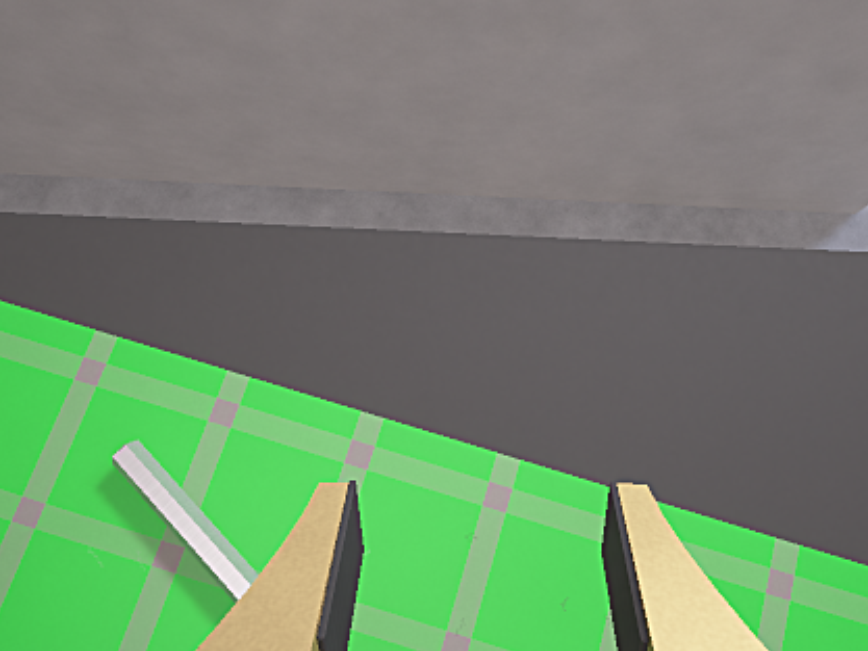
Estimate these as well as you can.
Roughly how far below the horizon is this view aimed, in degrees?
77 degrees
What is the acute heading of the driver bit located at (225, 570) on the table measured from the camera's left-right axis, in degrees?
45 degrees
